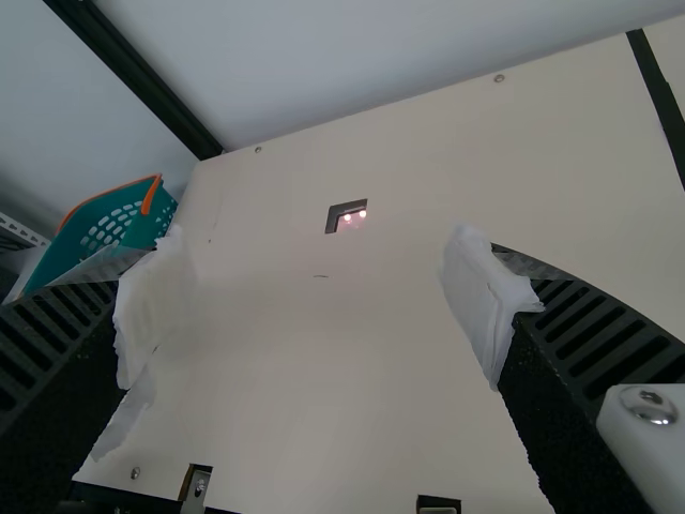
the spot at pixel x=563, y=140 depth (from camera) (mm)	499
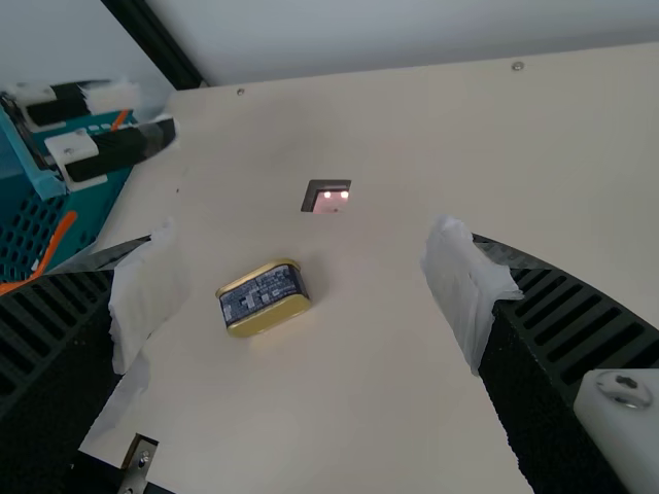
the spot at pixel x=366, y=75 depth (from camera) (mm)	596
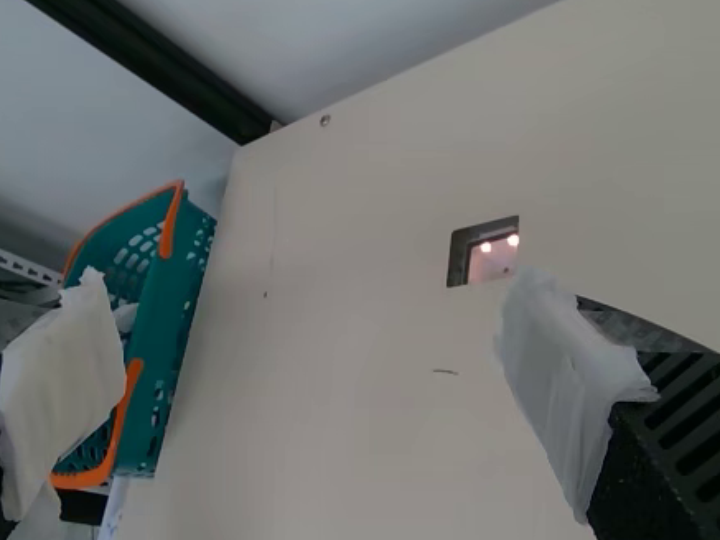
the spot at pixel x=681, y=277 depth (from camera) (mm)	394
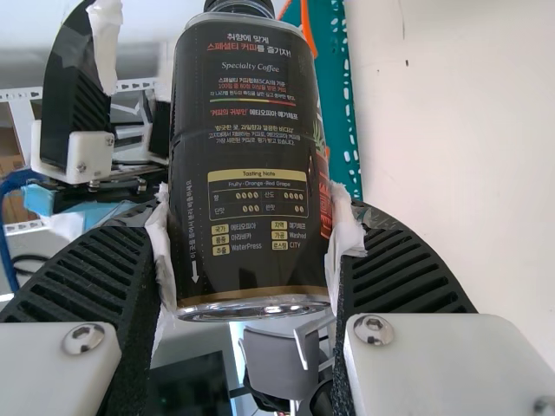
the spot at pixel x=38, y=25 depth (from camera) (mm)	757
